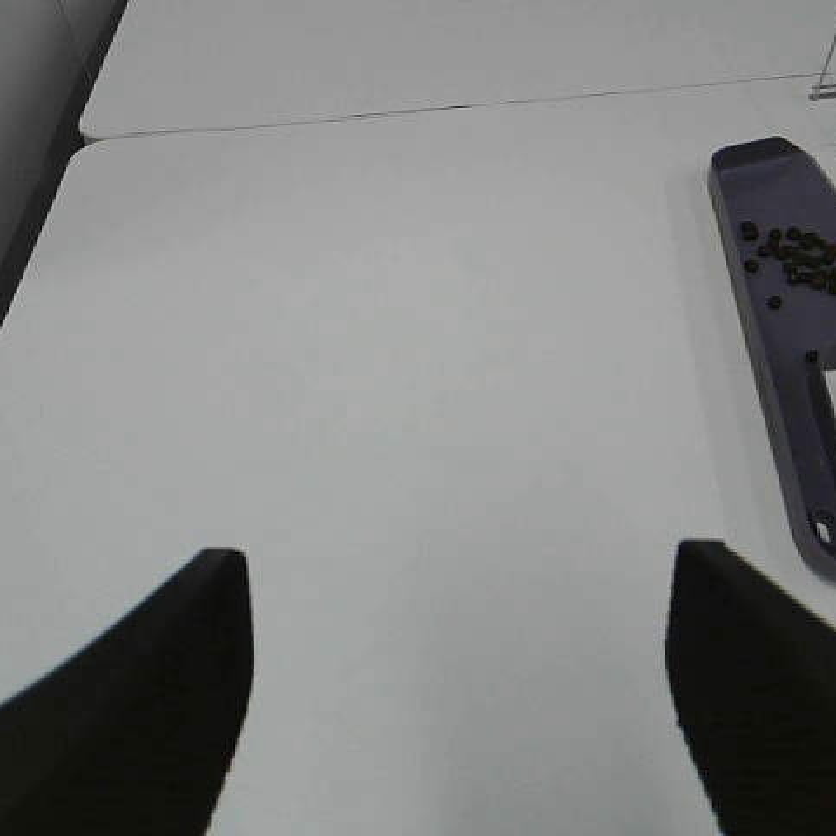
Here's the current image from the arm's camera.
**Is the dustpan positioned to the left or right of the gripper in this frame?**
Compared with the jaws, the dustpan is off to the right.

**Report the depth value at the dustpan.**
The range from the camera to the dustpan is 18.9 inches.

